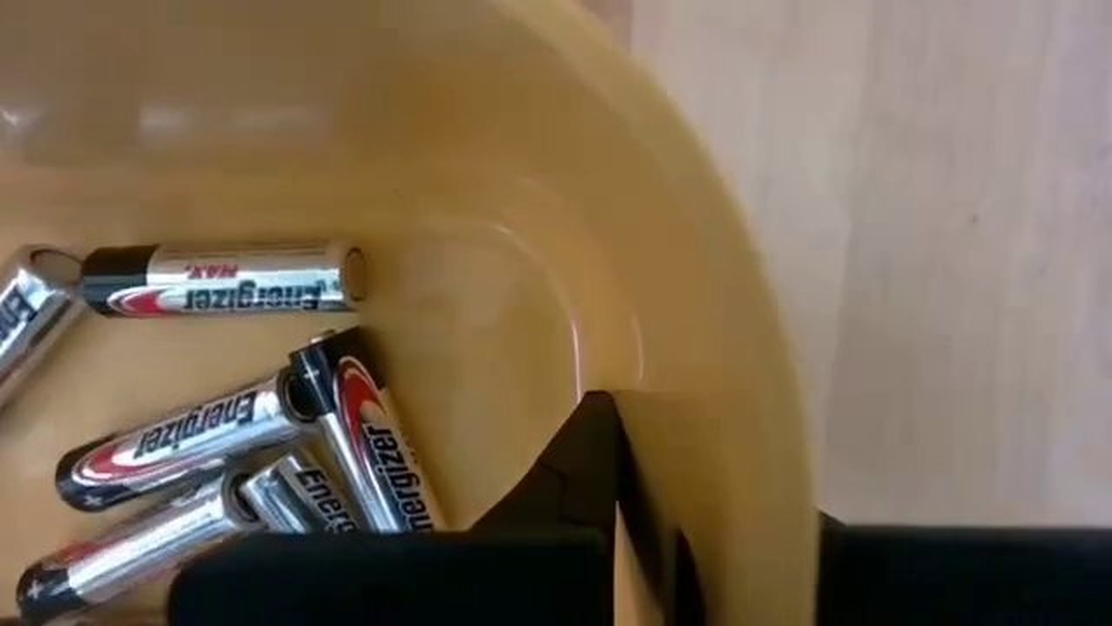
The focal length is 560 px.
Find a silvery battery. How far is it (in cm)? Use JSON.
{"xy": [148, 546], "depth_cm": 11.2}
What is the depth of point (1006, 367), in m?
0.111
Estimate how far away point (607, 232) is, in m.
0.110
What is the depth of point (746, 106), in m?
0.107
